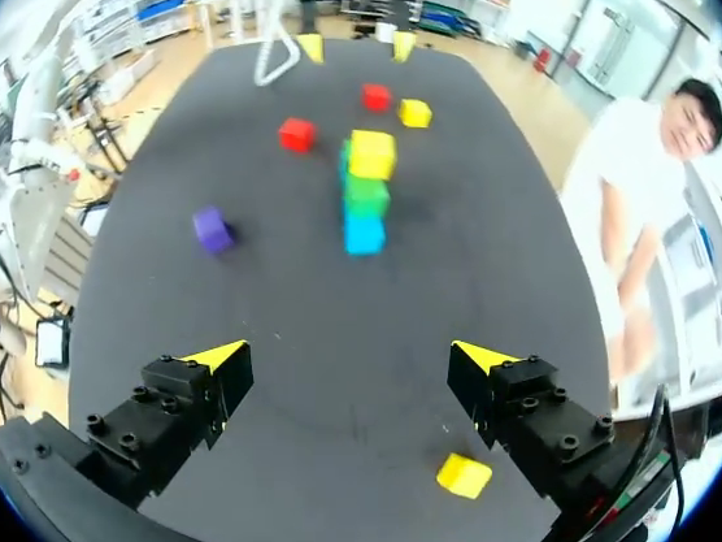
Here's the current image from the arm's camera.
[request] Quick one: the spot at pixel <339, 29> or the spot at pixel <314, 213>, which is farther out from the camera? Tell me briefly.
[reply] That's the spot at pixel <339, 29>.
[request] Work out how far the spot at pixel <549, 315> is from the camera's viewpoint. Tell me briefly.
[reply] The camera is 0.264 m from the spot at pixel <549, 315>.
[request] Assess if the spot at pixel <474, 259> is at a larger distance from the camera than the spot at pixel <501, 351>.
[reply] yes
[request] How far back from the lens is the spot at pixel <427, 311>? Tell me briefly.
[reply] About 0.252 m.
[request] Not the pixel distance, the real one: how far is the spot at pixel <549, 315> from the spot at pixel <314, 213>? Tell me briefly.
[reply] I'd say 0.293 m.
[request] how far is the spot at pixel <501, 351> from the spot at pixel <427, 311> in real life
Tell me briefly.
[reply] Somewhere around 0.090 m.
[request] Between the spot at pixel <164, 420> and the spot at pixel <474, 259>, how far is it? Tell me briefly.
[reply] Somewhere around 0.294 m.
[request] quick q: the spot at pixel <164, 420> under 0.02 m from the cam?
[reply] no
